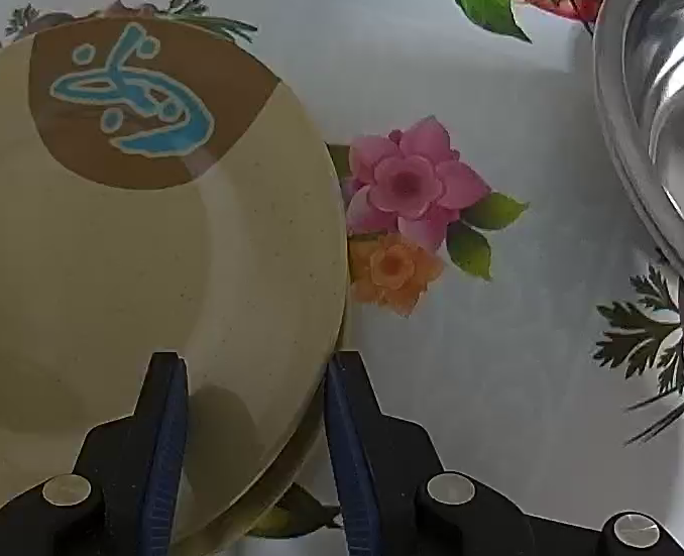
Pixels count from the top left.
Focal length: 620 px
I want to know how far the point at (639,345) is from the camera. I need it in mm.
Somewhere near 146 millimeters.
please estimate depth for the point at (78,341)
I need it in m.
I'd say 0.138 meters.
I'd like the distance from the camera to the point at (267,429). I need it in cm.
Maybe 12.2 centimeters.
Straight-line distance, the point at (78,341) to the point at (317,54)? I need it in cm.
About 11.3 centimeters apart.
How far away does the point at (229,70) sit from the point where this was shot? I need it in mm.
The point at (229,70) sits about 149 millimeters away.
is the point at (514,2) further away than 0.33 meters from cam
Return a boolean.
False
